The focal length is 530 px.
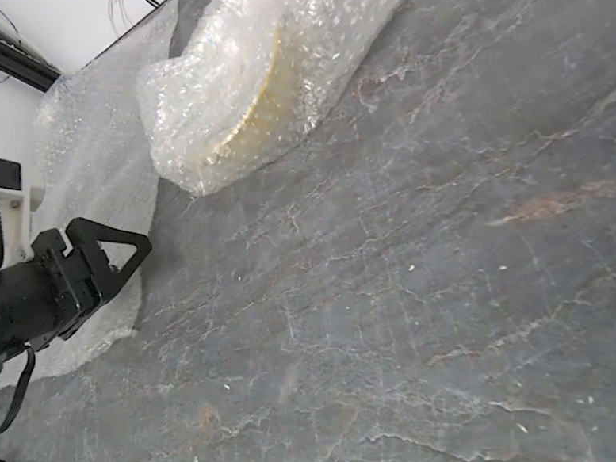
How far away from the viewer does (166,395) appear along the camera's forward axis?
1.304 ft

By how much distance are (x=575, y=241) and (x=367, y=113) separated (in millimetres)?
147

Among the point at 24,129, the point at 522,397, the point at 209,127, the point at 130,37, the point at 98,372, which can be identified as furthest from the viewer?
the point at 24,129

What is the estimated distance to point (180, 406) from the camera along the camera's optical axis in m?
0.383

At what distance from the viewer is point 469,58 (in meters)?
0.312

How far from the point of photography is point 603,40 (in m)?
0.267

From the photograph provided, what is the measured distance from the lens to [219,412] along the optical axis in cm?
35.5

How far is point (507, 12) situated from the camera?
0.305 m

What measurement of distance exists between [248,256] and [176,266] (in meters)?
0.091

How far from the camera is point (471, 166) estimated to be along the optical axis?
0.290 meters

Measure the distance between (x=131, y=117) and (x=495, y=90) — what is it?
418mm

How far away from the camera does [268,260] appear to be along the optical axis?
0.368 m

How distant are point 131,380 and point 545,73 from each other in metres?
0.362

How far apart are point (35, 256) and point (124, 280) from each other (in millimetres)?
70

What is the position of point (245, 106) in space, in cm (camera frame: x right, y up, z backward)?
(-4.3, 7.4, -33.9)

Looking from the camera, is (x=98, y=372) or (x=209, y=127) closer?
(x=209, y=127)

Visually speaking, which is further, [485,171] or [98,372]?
[98,372]

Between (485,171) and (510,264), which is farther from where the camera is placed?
(485,171)

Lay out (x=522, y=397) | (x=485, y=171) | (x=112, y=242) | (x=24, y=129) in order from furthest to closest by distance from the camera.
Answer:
(x=24, y=129)
(x=112, y=242)
(x=485, y=171)
(x=522, y=397)

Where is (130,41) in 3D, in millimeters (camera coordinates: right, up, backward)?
(-229, 224, -650)

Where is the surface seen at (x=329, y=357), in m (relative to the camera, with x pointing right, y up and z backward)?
(0.010, -0.068, -0.310)

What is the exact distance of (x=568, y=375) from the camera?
23.2 cm

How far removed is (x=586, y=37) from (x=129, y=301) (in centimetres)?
38.6
